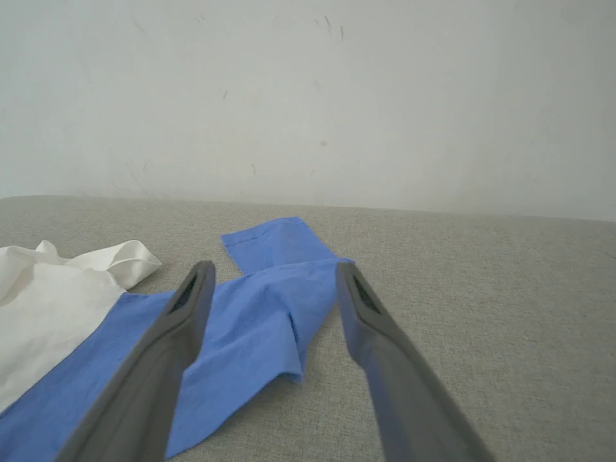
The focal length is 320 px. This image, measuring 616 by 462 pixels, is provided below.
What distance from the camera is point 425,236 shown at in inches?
14.72

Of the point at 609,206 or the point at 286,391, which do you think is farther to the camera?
the point at 609,206

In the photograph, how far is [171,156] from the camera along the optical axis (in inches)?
22.74

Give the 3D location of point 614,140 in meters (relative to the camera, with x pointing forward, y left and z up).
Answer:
(0.450, -0.415, 0.123)

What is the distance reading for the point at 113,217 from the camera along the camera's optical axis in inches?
16.67

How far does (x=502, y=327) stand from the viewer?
26.6 centimetres

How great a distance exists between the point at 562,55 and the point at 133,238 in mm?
570

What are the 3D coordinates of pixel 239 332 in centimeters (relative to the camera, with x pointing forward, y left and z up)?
(24.2, 5.3, -7.9)

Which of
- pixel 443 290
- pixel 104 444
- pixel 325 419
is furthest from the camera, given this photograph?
pixel 443 290

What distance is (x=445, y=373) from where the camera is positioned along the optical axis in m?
0.23

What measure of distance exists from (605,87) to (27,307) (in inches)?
26.62

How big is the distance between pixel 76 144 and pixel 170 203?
12.94 inches

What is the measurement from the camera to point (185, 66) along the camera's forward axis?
1.550 feet

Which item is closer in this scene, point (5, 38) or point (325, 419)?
point (325, 419)

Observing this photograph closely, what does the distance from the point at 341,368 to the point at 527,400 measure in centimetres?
12.3

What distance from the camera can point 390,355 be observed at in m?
0.08

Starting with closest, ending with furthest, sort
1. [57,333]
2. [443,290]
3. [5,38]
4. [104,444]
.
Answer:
[104,444] → [57,333] → [443,290] → [5,38]

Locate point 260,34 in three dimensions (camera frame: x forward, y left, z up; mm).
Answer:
(431, 65, 272)

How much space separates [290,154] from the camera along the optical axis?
1.764ft

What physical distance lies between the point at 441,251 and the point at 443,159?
0.700 feet

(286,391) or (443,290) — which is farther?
(443,290)

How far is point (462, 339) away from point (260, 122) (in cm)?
41.5

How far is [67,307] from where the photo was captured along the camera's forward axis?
0.802 ft
